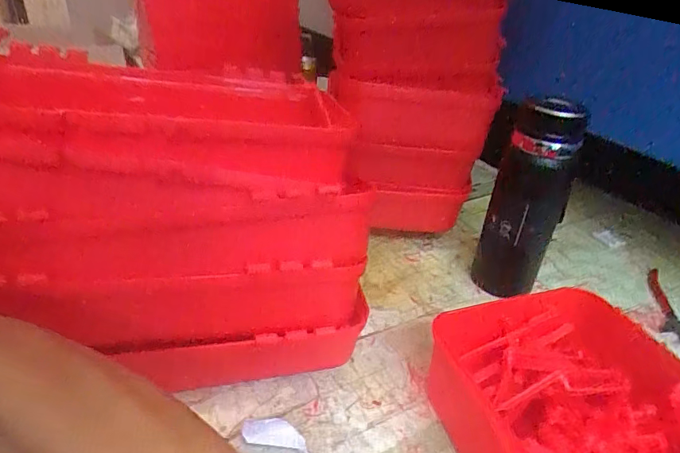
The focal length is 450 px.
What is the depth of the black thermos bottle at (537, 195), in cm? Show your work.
Opposite edges: (558, 97), (501, 297)
Actual size ≈ 24.9 cm
Size in pixels = sqrt((558 - 501)^2 + (297 - 97)^2) = 208 px
Distance = focal length * actual size / size in pixels = 450 * 24.9 / 208 = 53.9 cm
